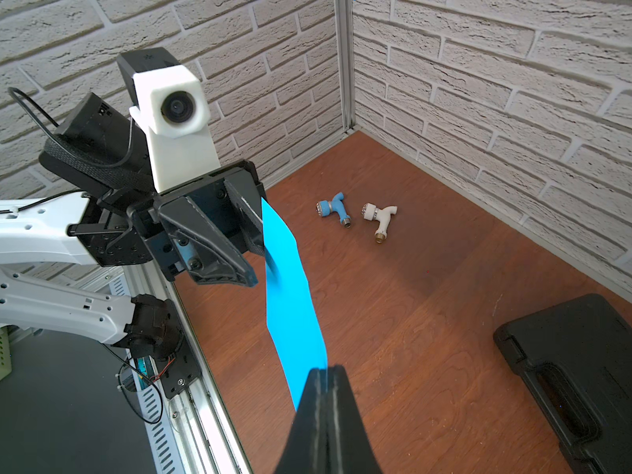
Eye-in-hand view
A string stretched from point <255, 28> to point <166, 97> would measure 58.2 cm.
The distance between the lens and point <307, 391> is 8.0 cm.
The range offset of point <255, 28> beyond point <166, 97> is 44.7 cm.
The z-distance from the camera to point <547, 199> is 53.9 cm.
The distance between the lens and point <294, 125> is 83.4 cm.
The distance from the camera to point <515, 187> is 58.3 cm.
